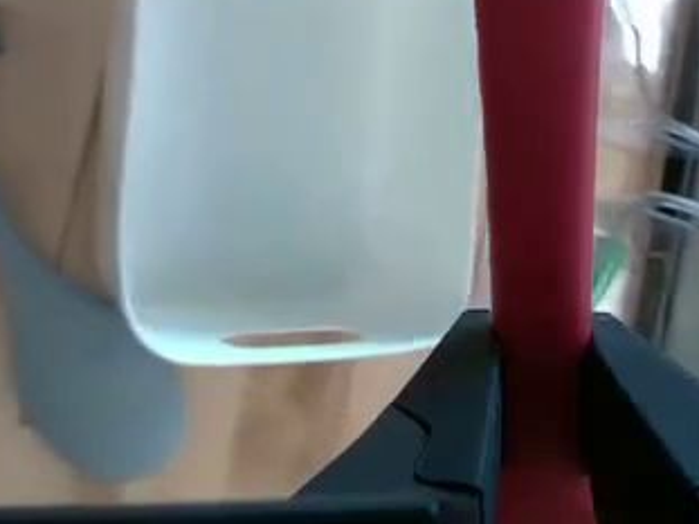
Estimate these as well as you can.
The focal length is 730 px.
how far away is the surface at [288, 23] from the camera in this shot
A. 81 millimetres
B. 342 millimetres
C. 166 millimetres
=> B.
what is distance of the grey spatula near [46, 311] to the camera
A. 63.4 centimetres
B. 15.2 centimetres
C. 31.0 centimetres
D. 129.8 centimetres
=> C.
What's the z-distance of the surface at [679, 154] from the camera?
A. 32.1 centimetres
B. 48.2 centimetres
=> B.
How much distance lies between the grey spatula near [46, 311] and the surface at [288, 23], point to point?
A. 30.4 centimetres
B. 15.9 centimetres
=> B.
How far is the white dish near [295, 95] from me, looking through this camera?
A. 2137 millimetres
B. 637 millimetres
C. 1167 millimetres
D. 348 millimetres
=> D.
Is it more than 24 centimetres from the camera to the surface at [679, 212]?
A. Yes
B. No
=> A.
